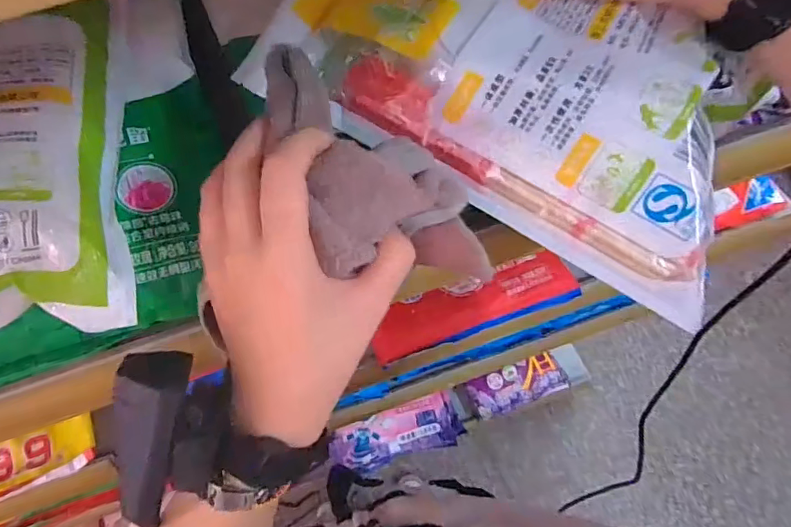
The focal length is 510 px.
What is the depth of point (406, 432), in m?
1.167
